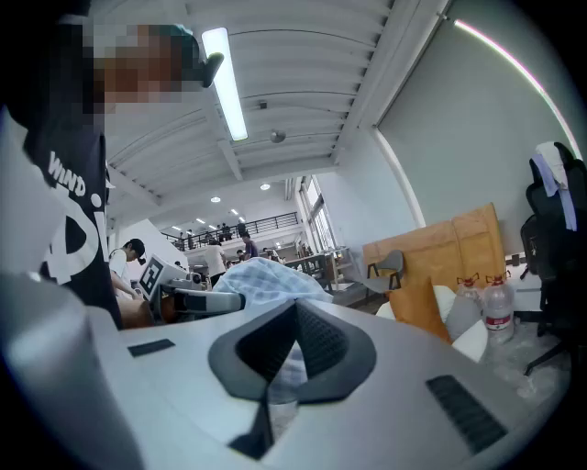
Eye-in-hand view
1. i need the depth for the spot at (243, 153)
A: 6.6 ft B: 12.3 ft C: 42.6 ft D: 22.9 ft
A
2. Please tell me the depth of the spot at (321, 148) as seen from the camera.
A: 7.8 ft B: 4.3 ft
A
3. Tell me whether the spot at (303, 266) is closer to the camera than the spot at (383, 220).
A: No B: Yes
A
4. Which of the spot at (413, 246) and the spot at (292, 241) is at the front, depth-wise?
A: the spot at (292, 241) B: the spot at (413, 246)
B
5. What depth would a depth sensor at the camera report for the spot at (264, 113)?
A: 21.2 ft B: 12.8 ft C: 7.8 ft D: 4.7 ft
D
